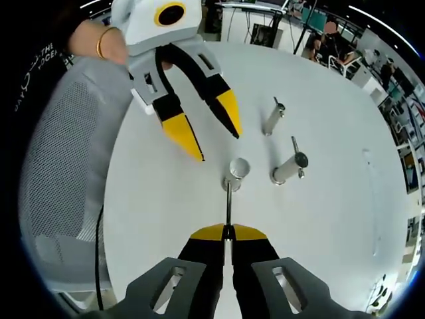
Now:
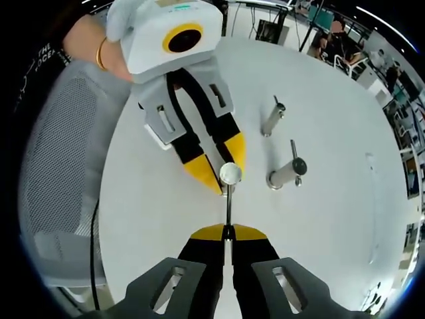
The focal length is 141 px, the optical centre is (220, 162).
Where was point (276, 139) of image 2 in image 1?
[277, 138]
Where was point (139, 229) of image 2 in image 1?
[146, 230]
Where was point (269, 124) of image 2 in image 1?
[269, 124]
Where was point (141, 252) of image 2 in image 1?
[149, 254]
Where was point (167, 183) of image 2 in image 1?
[173, 183]
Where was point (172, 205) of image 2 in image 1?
[179, 205]
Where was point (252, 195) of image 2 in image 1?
[256, 191]
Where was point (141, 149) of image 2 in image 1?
[146, 152]
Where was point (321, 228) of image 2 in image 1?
[324, 222]
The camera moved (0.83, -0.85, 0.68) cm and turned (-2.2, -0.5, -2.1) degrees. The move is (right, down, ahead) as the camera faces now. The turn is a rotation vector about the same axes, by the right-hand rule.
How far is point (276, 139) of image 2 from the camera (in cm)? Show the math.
In image 1: (277, 138)
Lens distortion: small
Corrected for the turn = (277, 138) rotated by (2.2, 0.5, 2.1) degrees = (280, 134)
Parallax in y = 134 - 139 = -5 px, too small to triangulate
Depth ≈ 20.6 cm
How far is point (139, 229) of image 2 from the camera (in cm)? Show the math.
In image 1: (146, 230)
Lens distortion: too large to triangulate
Depth ≈ 15.0 cm
